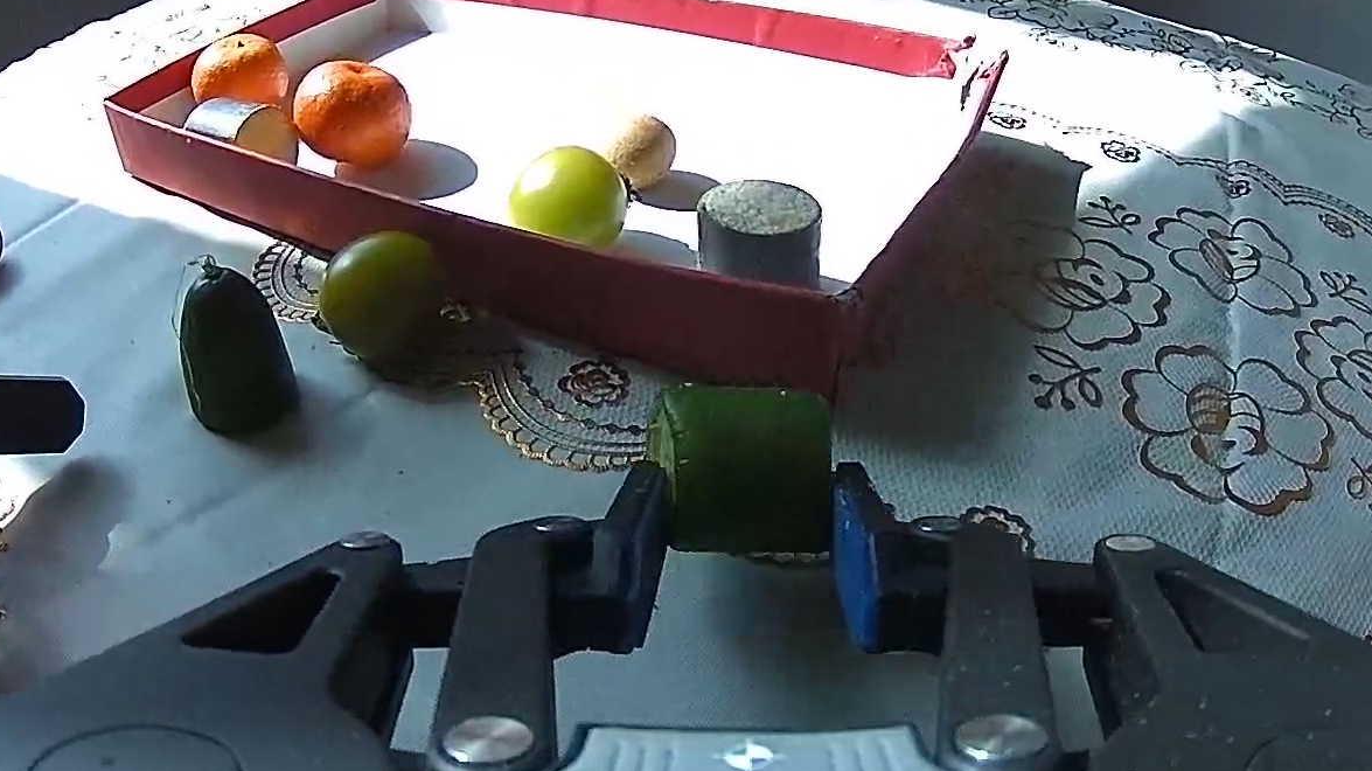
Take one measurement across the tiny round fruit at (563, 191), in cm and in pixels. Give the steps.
Physical size ≈ 3.3 cm
Edges: (517, 180), (627, 207)
Apparent size = √((627 - 517)² + (207 - 180)²) = 113 px
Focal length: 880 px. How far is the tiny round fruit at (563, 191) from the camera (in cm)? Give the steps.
Depth = focal length · physical size / apparent size = 880 · 3.3 / 113 = 25.7 cm
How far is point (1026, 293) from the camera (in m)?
0.26
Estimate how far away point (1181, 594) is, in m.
0.08
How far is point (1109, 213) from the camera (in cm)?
30.5
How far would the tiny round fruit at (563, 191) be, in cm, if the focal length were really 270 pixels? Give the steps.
Depth = focal length · physical size / apparent size = 270 · 3.3 / 113 = 7.9 cm
